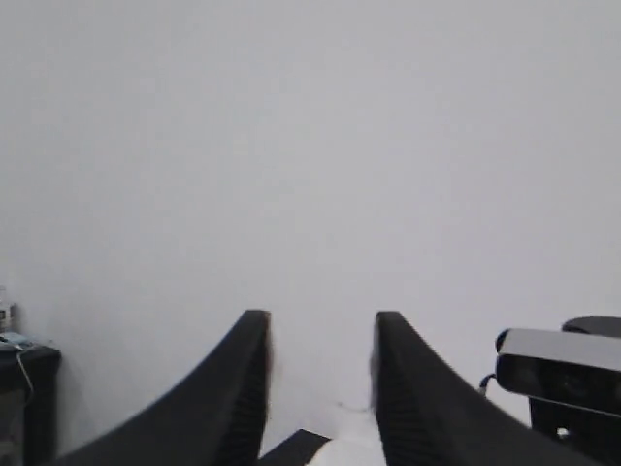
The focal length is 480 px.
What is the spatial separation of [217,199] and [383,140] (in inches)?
13.34

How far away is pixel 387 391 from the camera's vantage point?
0.12 meters

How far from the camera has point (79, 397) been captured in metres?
1.17

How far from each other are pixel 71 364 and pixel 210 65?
31.75 inches

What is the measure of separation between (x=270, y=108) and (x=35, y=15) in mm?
677

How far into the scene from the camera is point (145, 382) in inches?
40.79

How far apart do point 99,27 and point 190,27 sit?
0.818 ft

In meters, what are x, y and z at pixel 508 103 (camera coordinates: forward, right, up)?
(0.599, 0.245, 0.135)

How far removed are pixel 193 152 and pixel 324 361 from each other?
444mm

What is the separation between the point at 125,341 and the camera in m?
1.05

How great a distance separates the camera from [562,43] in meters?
0.56

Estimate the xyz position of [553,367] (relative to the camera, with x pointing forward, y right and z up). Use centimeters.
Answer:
(21.2, 10.6, -6.8)

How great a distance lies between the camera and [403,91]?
2.212 ft

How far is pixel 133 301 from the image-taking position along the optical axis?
1.03 meters

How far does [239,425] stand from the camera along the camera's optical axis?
3.86 inches

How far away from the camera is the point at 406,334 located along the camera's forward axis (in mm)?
102

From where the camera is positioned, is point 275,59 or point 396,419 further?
point 275,59

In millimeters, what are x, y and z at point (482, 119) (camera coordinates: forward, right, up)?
(617, 220, 118)

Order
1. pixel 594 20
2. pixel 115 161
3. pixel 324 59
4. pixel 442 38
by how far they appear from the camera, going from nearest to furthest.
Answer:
pixel 594 20, pixel 442 38, pixel 324 59, pixel 115 161

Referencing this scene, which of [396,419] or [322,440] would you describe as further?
[322,440]

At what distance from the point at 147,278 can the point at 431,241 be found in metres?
0.61

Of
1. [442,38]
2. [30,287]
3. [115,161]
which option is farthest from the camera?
[30,287]
